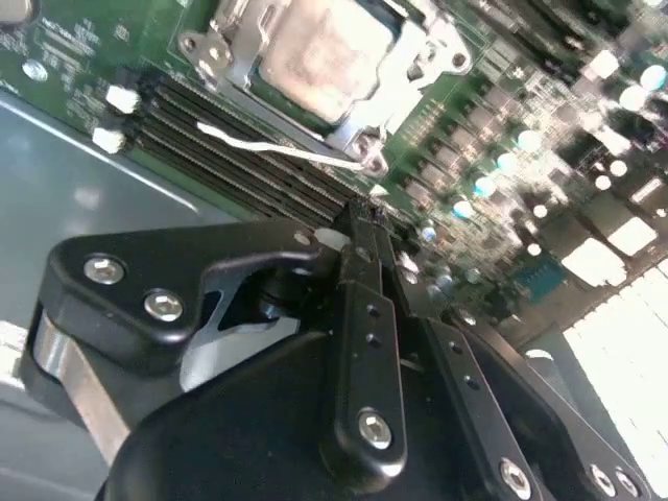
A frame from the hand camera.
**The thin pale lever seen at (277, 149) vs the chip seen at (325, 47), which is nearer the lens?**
The chip.

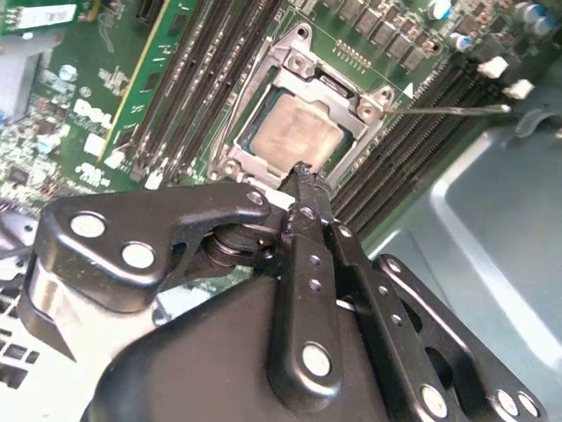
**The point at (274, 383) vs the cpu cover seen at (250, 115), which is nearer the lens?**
The point at (274, 383).

